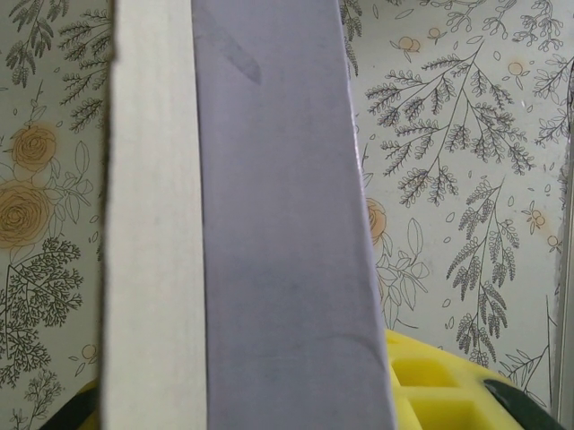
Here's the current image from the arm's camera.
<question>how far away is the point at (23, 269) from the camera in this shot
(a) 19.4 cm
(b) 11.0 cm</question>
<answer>(a) 19.4 cm</answer>
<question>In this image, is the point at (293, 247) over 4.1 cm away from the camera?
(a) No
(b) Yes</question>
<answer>(b) Yes</answer>
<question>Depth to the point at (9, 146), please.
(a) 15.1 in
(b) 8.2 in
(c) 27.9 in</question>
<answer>(b) 8.2 in</answer>
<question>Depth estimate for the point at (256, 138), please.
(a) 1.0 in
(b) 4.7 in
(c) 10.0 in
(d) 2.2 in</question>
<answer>(d) 2.2 in</answer>
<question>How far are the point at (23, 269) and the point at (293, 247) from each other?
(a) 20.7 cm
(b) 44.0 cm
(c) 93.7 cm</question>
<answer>(a) 20.7 cm</answer>
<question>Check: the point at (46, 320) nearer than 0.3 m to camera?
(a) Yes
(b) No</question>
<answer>(a) Yes</answer>
